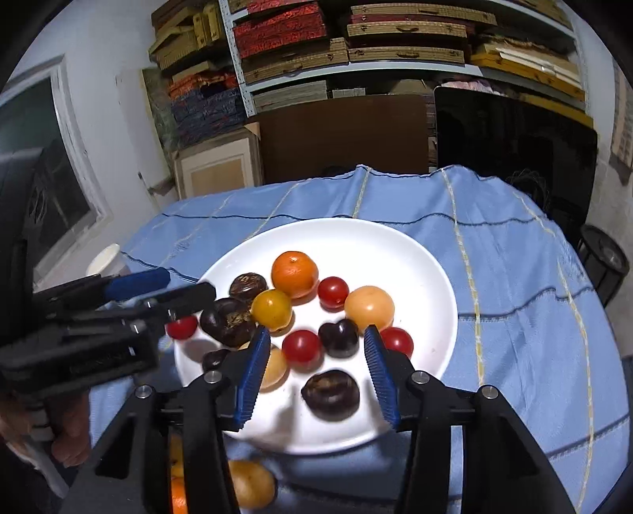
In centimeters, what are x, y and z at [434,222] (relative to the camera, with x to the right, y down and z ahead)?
(15.8, -6.5, 30.1)

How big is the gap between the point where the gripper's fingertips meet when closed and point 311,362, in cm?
5.5

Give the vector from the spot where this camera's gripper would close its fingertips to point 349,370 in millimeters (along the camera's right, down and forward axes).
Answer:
(23, 44, 51)

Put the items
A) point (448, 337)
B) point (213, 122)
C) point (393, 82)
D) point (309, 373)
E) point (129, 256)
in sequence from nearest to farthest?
point (448, 337), point (309, 373), point (129, 256), point (393, 82), point (213, 122)

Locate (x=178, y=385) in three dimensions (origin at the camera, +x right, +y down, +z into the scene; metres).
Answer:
(-0.139, 0.115, 0.193)

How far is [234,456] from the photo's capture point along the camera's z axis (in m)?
0.14

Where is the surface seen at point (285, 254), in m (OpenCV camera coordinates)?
(-0.031, -0.015, 0.236)

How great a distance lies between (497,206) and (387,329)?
31.6 cm

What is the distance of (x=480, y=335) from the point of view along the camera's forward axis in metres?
0.18

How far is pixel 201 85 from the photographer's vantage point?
3.512 feet

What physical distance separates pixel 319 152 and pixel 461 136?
0.68 metres

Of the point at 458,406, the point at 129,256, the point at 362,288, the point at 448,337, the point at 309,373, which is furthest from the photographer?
the point at 129,256

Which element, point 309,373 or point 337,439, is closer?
point 337,439

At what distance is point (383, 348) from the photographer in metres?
0.10

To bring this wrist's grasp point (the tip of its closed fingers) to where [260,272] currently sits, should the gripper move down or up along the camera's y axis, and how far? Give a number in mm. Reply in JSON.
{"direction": "up", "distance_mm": 33}

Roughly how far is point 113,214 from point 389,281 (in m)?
1.47

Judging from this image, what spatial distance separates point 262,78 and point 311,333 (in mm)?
1265

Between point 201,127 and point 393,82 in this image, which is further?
point 201,127

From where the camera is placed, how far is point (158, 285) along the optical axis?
0.557 feet

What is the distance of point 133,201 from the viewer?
1.10 m

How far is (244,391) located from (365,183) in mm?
413

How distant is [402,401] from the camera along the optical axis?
0.07 m

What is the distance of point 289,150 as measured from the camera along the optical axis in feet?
3.68

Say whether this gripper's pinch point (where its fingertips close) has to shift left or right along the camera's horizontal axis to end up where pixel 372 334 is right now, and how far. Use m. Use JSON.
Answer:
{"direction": "right", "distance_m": 0.024}

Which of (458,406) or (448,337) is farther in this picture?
(448,337)

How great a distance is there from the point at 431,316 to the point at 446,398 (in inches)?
5.46

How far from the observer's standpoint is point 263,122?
1059mm
